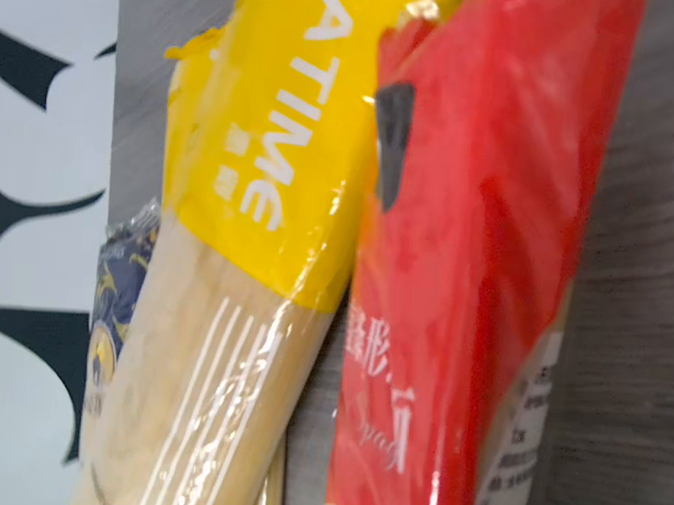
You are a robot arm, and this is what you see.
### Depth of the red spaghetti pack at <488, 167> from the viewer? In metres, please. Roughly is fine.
0.07

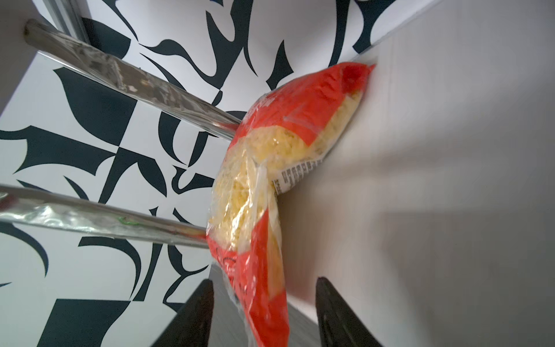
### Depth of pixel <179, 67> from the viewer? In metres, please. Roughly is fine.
0.42

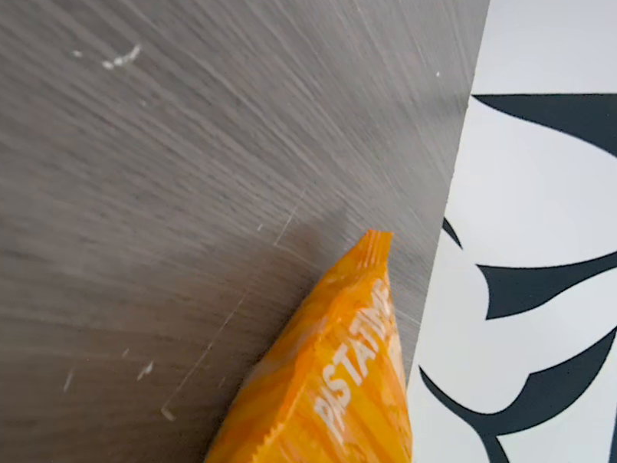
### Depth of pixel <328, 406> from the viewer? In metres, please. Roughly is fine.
0.14

